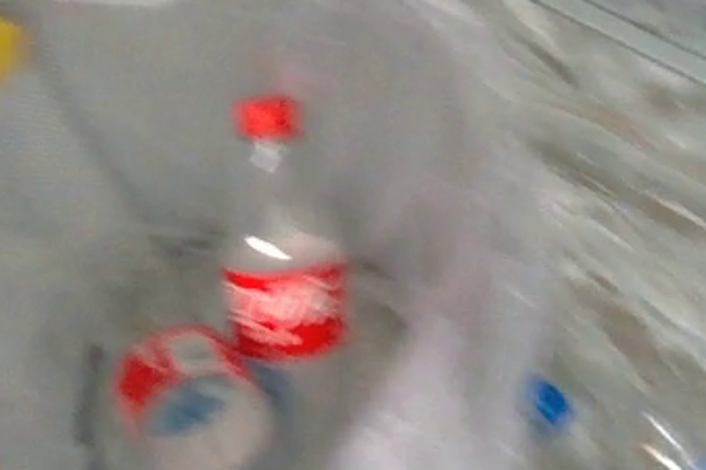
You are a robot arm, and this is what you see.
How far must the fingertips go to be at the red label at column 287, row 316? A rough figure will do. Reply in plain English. Measured at the fingertips, my distance to the red label at column 287, row 316 is 0.32 metres.
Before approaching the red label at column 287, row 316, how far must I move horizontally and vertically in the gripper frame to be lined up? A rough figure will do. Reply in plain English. To center the red label at column 287, row 316 on the tool axis, the gripper moves 0.05 metres left and 0.18 metres down.
